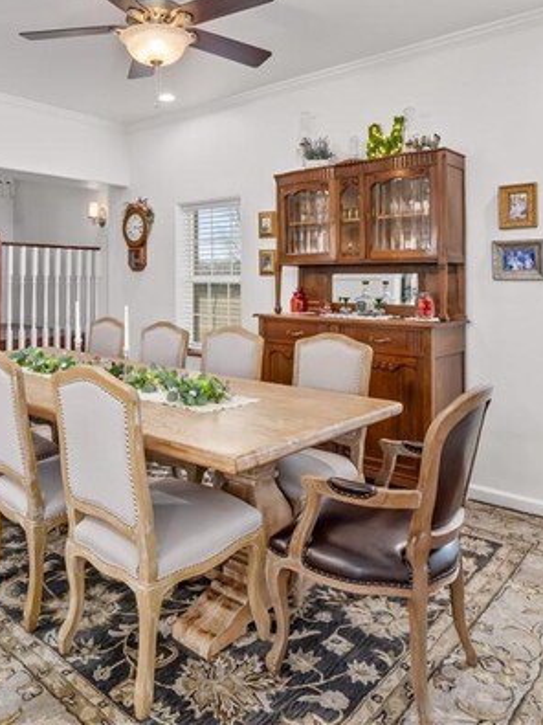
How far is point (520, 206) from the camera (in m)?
3.521
